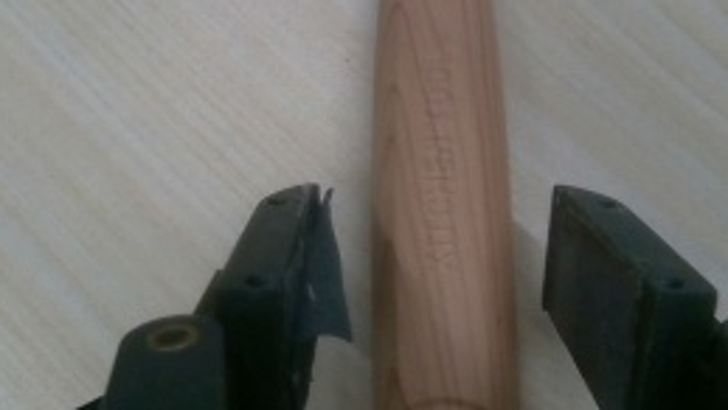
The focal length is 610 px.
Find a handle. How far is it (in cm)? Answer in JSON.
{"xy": [448, 386], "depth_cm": 8.8}
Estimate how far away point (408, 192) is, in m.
0.10
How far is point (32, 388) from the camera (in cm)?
11.6
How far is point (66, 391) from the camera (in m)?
0.12
